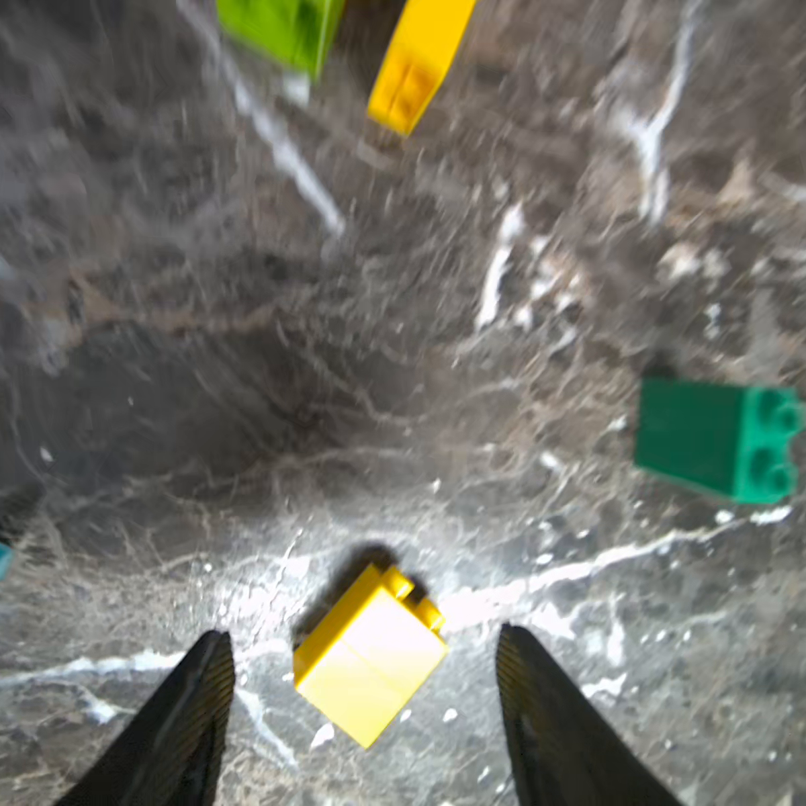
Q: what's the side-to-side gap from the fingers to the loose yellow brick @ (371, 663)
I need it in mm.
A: Right 4 mm
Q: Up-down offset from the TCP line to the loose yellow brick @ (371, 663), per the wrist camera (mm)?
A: Down 45 mm
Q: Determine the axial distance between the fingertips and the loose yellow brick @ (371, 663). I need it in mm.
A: 26 mm
